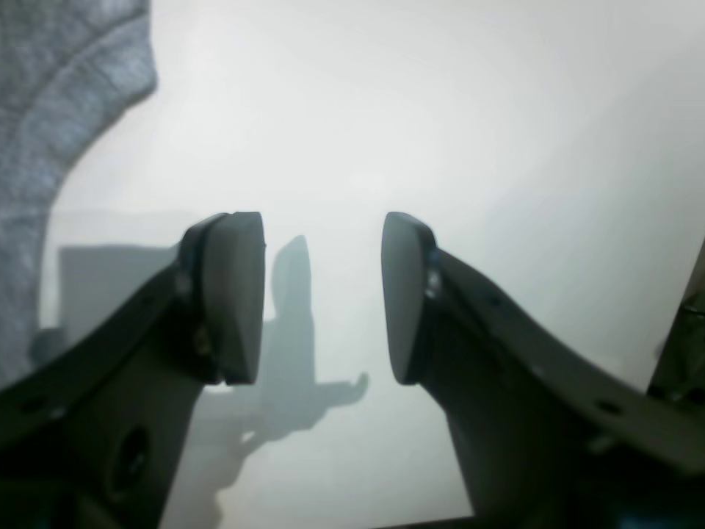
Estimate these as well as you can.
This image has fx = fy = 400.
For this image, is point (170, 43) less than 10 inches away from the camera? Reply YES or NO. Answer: YES
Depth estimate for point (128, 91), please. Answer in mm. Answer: approximately 140 millimetres
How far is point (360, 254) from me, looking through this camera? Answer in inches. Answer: approximately 7.6 inches
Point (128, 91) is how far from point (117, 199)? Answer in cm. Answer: approximately 3.8 centimetres
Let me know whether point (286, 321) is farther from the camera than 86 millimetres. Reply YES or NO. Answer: YES
